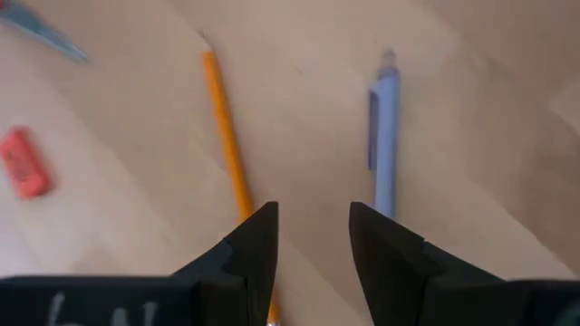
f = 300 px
Query: Measure how far the bluish pen at x=382, y=136 is from the gripper's fingertips.
Result: 0.067 meters
Query: Suppose you drive the end effector forward by 0.1 meters. Would you still come up short of the orange pencil at x=227, y=136? (Y/N)
Result: N
Query: State the up/down offset of the orange pencil at x=227, y=136 from the gripper's pointing line in the end effector's frame.
Result: 0.010 meters up
